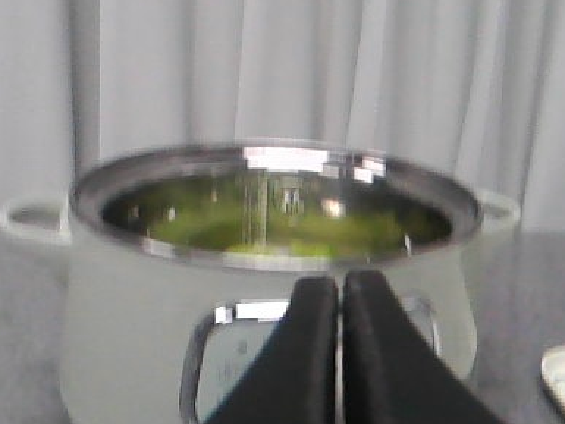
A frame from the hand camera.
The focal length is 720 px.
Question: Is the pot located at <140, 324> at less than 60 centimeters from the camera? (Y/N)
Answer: Y.

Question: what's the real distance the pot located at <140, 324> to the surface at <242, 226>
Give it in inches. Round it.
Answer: Around 8 inches.

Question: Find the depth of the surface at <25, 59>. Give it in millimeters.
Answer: Around 746 millimeters.

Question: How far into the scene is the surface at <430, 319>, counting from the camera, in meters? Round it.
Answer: Around 0.35 meters.

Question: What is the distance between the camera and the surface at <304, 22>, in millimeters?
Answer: Around 748 millimeters.

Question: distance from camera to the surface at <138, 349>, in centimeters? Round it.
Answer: Around 34 centimeters.

